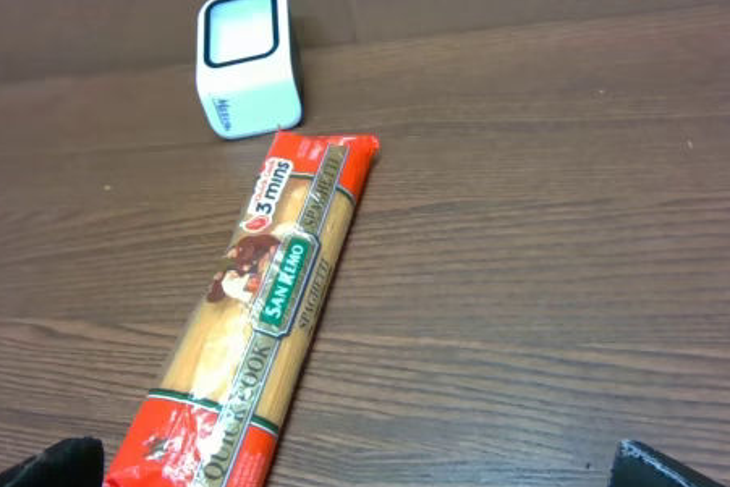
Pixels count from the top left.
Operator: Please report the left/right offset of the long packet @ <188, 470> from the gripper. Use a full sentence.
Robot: To line the gripper up with the long packet @ <188, 470>, it needs to move 83 mm left.
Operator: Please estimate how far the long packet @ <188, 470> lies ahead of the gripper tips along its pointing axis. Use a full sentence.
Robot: In the pointing direction, the distance still to close between the jaws and the long packet @ <188, 470> is 127 mm.
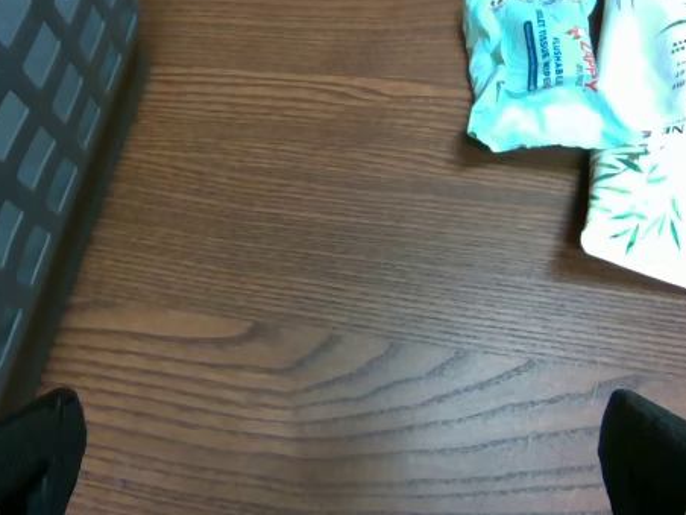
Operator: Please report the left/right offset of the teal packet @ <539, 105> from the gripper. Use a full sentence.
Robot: To line the gripper up with the teal packet @ <539, 105>, it needs to move 104 mm right.
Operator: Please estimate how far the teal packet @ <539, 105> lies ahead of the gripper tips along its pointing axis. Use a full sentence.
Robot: In the pointing direction, the distance still to close between the jaws and the teal packet @ <539, 105> is 184 mm.
